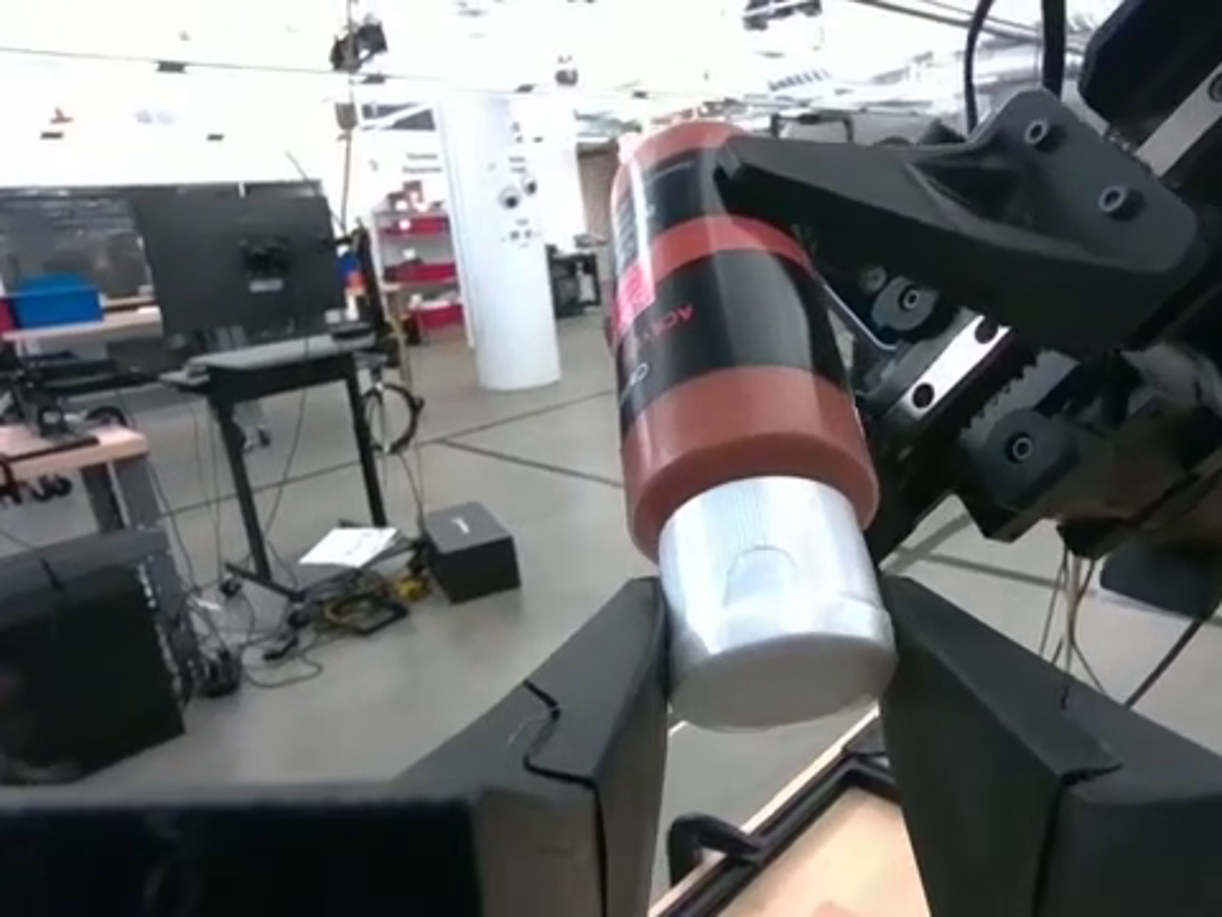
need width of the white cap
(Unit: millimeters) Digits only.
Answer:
25
